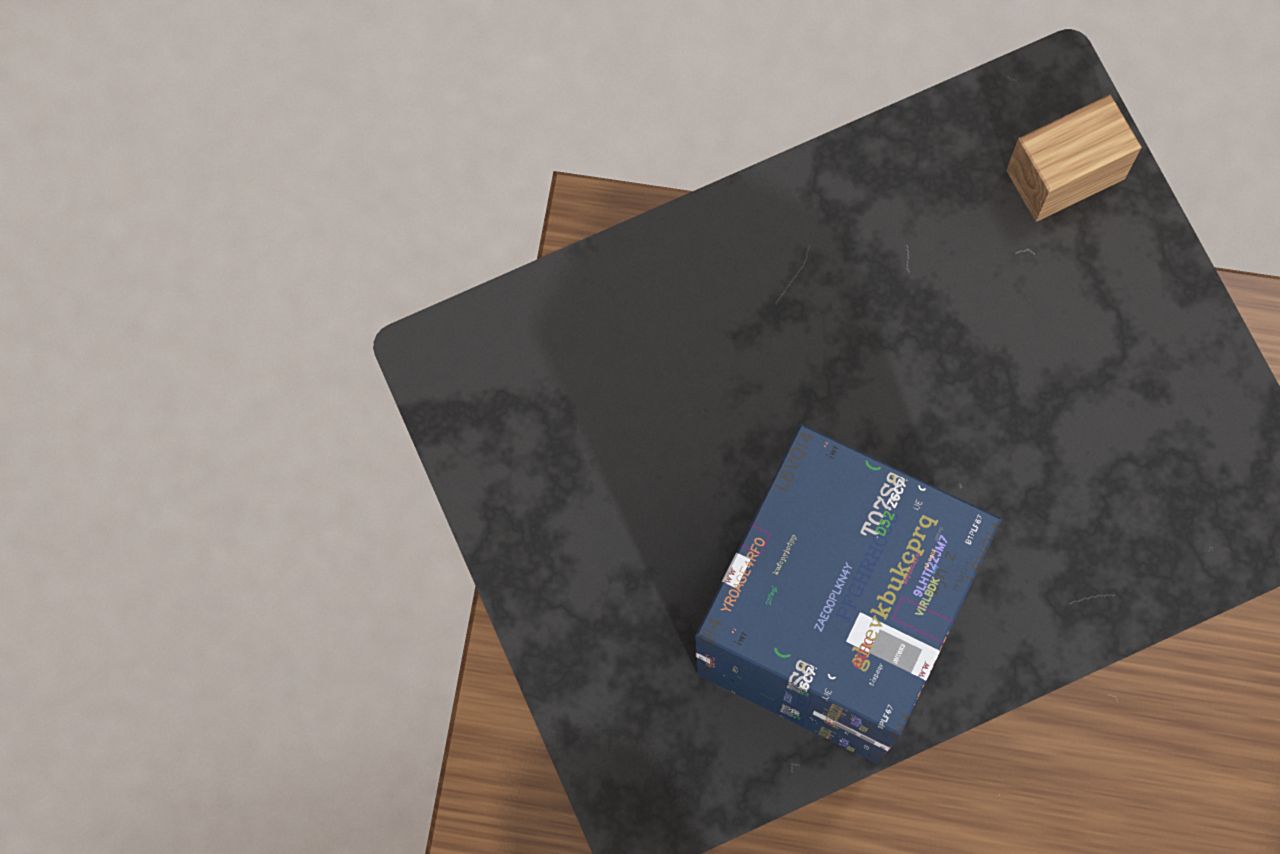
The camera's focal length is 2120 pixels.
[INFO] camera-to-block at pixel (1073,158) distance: 77.7 centimetres
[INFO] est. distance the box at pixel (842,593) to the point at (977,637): 11.3 centimetres
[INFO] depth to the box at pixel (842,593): 67.5 centimetres
